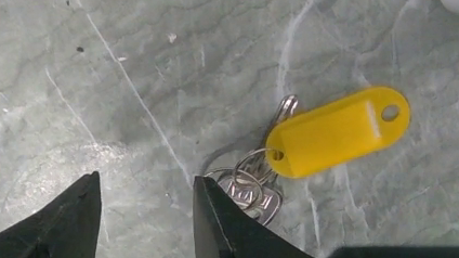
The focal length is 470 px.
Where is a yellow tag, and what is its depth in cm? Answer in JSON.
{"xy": [358, 124], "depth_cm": 15.5}
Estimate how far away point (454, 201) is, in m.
0.169
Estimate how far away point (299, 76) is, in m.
0.154
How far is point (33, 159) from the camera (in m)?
0.172
